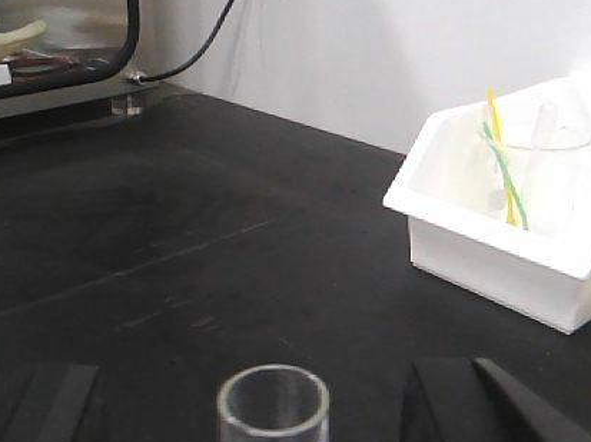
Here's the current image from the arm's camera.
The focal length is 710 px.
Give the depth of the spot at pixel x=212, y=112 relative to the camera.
Approximately 39.5 in.
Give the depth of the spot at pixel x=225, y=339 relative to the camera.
Approximately 18.5 in.
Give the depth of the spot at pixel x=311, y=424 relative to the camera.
Approximately 4.4 in.
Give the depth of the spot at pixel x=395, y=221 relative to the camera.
Approximately 26.0 in.
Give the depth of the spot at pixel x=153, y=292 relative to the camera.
Approximately 20.7 in.
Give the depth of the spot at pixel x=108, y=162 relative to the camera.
Approximately 31.5 in.
